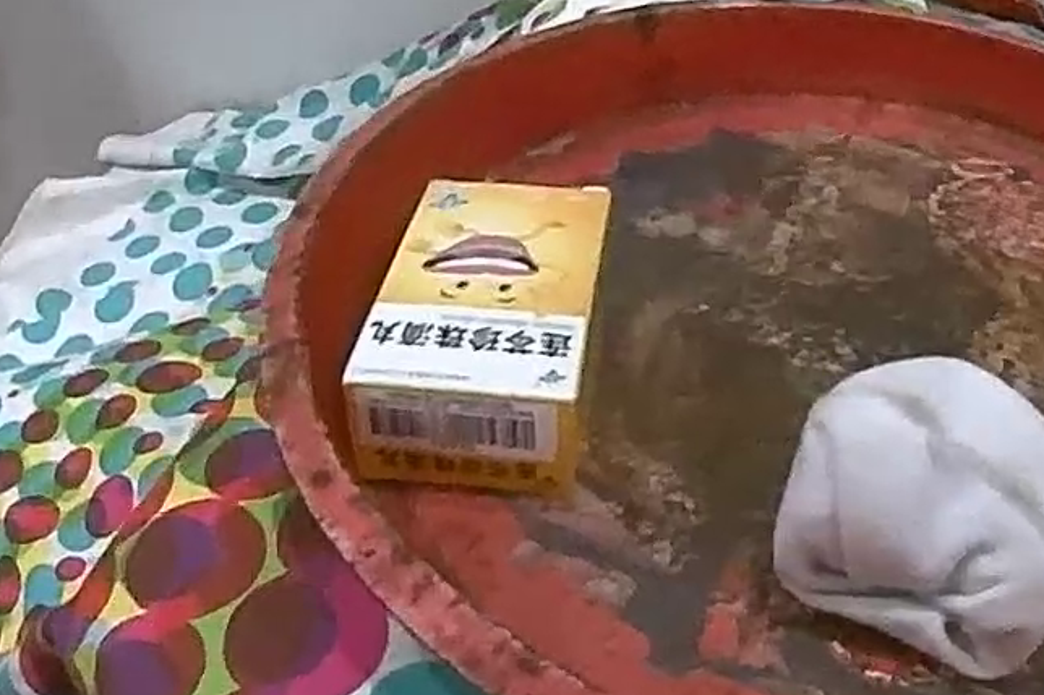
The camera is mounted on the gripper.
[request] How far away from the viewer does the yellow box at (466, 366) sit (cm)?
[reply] 20.8 cm.
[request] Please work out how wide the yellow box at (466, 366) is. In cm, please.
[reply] 5.0 cm.
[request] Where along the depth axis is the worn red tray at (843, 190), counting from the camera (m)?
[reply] 0.320 m.
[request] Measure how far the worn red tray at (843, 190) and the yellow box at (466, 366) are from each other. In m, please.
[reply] 0.172 m.
